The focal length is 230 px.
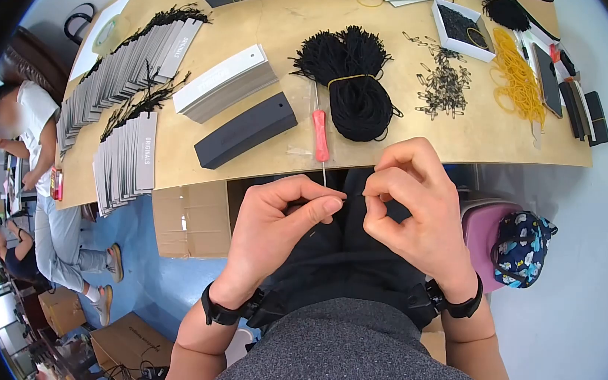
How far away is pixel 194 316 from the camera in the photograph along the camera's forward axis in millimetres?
243

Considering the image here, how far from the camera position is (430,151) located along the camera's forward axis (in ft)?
0.520

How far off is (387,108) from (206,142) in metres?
0.214

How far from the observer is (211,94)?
24.7cm

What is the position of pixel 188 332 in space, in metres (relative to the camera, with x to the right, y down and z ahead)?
(-0.166, 0.194, 0.242)

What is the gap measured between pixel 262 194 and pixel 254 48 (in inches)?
7.06

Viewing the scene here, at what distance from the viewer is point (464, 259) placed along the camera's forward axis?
0.170 meters

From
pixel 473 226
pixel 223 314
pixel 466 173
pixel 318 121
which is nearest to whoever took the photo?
pixel 223 314

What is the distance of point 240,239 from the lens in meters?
0.193

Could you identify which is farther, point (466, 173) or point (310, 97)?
point (466, 173)

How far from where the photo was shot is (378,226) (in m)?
0.182

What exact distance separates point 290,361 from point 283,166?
0.738 feet

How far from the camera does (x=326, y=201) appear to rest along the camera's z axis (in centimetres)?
19.9

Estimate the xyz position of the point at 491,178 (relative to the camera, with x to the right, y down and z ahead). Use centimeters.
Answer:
(78.4, -6.5, 71.7)

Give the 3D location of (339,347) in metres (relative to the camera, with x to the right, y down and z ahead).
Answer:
(0.038, 0.178, 0.211)

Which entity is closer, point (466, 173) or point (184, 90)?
point (184, 90)

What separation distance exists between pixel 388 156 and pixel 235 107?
212 mm

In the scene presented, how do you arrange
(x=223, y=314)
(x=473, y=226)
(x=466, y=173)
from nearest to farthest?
(x=223, y=314) → (x=473, y=226) → (x=466, y=173)

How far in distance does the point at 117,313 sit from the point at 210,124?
1765 millimetres

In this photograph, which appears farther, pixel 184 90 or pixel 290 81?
pixel 290 81

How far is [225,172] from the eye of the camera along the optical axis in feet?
0.955

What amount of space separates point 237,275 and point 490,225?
0.652m

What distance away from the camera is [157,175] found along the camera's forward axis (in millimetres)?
304
